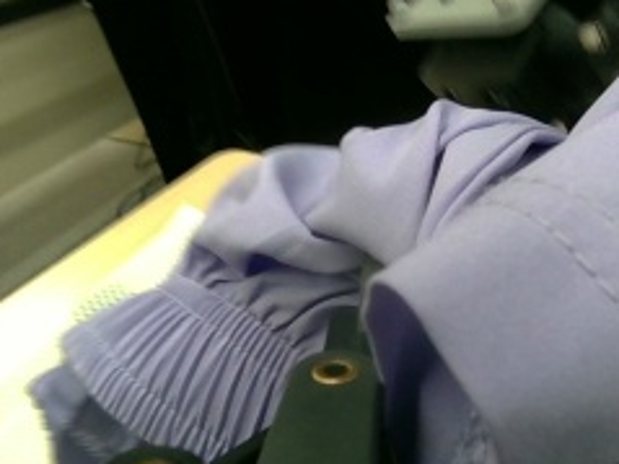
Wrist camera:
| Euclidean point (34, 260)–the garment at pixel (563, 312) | 71 in |
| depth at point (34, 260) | 66 in |
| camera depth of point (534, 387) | 2 in |
